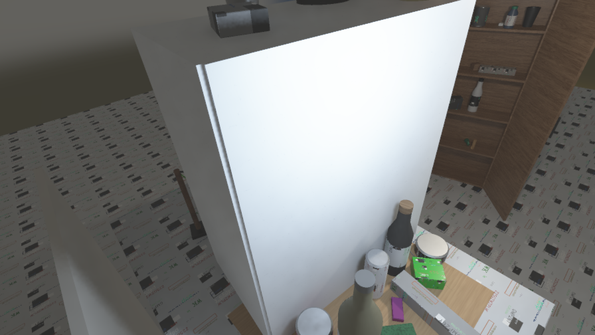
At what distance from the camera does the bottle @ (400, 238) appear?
68.0 cm.
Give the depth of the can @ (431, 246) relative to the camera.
78.8 cm.
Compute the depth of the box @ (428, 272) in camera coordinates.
72.3 cm.
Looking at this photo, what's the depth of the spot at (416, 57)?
48.0 cm.
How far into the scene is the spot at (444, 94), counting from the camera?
59.5 cm.
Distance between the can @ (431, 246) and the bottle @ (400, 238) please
17.0 cm.
